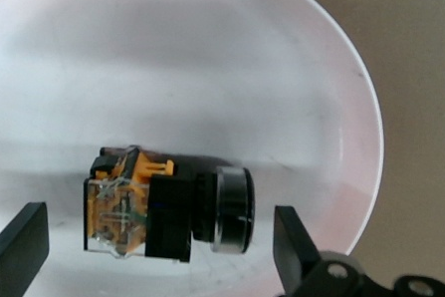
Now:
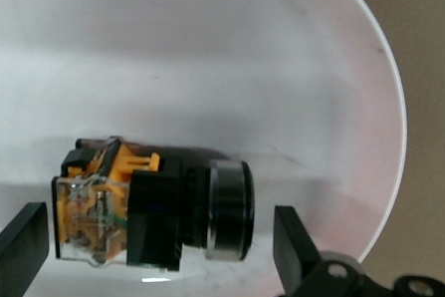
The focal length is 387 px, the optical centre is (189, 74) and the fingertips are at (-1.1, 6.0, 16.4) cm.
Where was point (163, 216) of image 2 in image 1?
[177, 214]
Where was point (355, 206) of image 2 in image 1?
[342, 206]
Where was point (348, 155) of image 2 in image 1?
[335, 162]
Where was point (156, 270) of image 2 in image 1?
[170, 261]
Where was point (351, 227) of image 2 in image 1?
[339, 225]
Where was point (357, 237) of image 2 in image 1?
[344, 234]
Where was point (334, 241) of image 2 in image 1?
[325, 237]
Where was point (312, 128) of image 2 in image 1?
[303, 139]
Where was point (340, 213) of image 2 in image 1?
[330, 212]
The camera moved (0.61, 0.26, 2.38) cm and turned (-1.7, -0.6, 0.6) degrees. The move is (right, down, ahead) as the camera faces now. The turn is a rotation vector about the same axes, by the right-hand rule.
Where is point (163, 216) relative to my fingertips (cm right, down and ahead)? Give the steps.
Match in image 1: (177, 214)
Lens distortion: small
Without the rotation = (177, 214) rotated by (1.7, 0.6, -0.6) degrees = (183, 201)
Parallax in x = 183 − 163 = 20 px
Pixels from centre = 183 − 189 = -6 px
Depth = (focal length × move right − pixels from centre × move ahead) / parallax = (387 × 0.61 − (-6) × 2.38) / 20 = (236.07 − (-14.28)) / 20 = 250.35 / 20 = 12.5 cm
Right of the camera = (x − centre x) × depth / focal length = (163 − 189) × 12.5 / 387 = -0.8 cm
Down from the camera = (y − centre y) × depth / focal length = (216 − 74) × 12.5 / 387 = 4.6 cm
Offset = (right, down, depth) − fingertips = (-0.8, 4.6, 12.5) − (-1.1, 6.0, 16.4) = (0.3, -1.4, -3.9) cm
Would closing now pinch that exact spot? maybe
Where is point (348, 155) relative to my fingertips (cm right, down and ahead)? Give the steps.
Match in image 1: (335, 162)
Lens distortion: small
Without the rotation = (335, 162) rotated by (1.7, 0.6, -0.6) degrees = (340, 149)
Parallax in x = 340 − 348 = -8 px, too small to triangulate
Estimated depth ≈ 14.6 cm
Right of the camera = (x − centre x) × depth / focal length = (348 − 189) × 14.6 / 387 = 6.0 cm
Down from the camera = (y − centre y) × depth / focal length = (155 − 74) × 14.6 / 387 = 3.1 cm
Offset = (right, down, depth) − fingertips = (6.0, 3.1, 14.6) − (-1.1, 6.0, 16.4) = (7.1, -2.9, -1.8) cm
Would closing now pinch that exact spot? no
